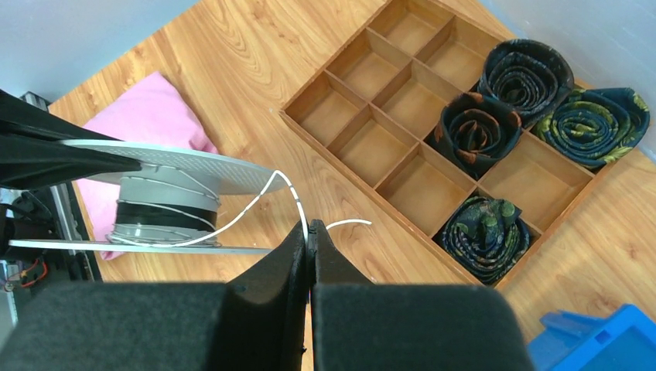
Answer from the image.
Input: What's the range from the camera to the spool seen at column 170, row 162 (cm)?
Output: Approximately 24.2 centimeters.
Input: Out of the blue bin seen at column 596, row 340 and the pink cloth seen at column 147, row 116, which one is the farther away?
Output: The pink cloth.
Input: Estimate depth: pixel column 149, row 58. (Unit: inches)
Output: Approximately 23.7 inches.
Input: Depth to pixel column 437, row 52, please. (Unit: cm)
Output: Approximately 47.8 centimeters.
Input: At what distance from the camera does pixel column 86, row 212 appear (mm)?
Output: Approximately 543 millimeters.
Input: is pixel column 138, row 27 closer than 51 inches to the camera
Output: Yes.
